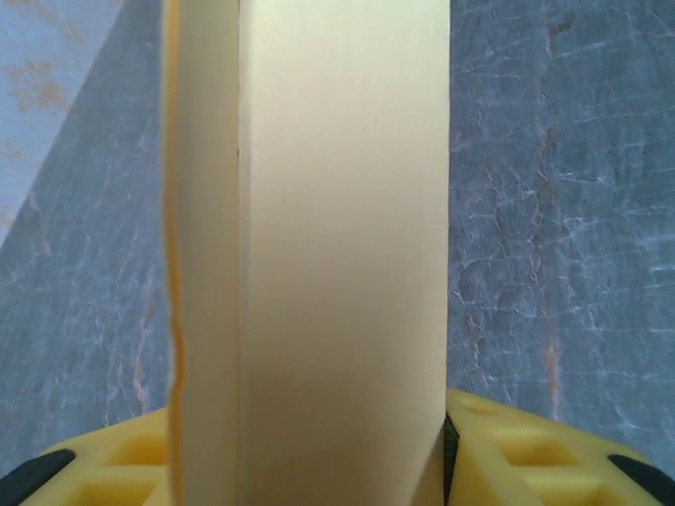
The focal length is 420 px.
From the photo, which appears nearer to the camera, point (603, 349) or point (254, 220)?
point (254, 220)

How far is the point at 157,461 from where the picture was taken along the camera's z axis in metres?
0.070

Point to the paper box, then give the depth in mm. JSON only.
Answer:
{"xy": [338, 242], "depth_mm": 70}

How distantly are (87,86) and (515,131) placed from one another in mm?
453

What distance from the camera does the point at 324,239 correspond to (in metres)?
0.070

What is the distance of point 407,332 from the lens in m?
0.072

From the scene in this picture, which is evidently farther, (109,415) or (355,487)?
(109,415)

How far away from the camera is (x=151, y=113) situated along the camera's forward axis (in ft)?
1.259

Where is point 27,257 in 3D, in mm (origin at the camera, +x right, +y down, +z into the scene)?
(-300, 4, 404)

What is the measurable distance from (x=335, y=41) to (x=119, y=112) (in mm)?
413

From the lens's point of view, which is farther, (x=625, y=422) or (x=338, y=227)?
(x=625, y=422)

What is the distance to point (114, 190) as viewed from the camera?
1.224 ft

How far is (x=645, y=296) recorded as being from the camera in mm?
177

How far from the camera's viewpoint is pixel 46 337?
0.353 metres

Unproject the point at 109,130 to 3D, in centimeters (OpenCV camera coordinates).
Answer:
(-22.2, -12.3, 40.9)

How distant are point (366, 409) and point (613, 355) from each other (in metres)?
0.157

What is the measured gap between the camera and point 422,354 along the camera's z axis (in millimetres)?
73

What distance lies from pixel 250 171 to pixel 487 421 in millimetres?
59
